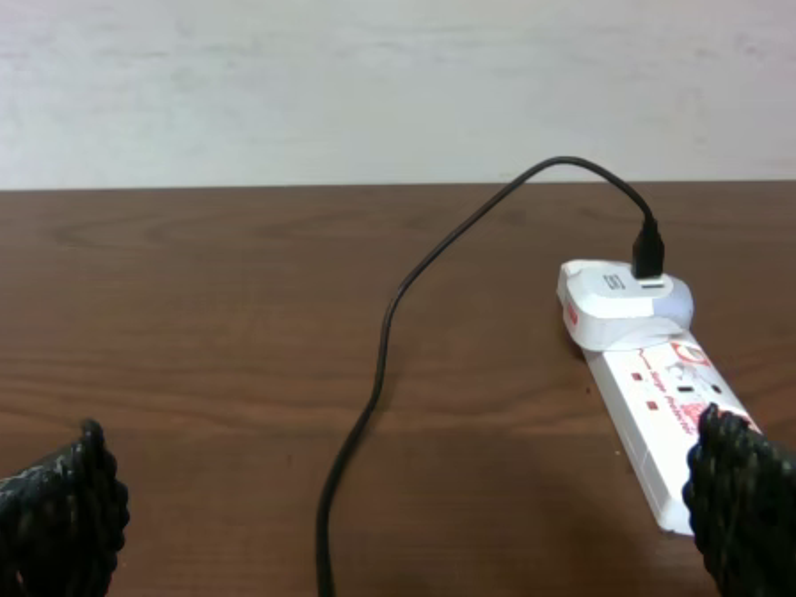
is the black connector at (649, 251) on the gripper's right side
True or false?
True

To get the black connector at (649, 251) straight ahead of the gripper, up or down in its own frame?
Down

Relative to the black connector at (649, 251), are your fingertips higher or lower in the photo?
Lower

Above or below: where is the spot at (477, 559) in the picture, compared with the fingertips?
Below

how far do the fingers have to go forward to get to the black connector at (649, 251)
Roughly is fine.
9 inches

